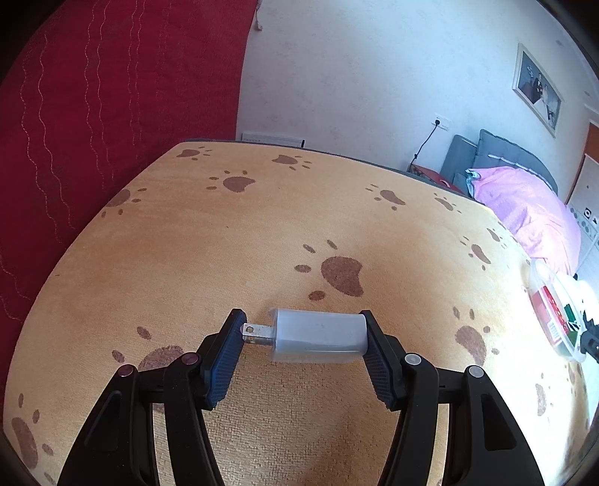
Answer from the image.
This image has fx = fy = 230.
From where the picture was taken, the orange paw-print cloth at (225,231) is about 8.0 inches away.
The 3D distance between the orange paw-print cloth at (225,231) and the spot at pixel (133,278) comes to 3.7 inches.
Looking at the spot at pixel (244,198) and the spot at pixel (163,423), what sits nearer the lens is the spot at pixel (163,423).
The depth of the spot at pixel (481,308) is 7.5 inches.
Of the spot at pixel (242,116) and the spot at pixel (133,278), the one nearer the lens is the spot at pixel (133,278).
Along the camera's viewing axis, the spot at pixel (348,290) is 7.0 inches out.
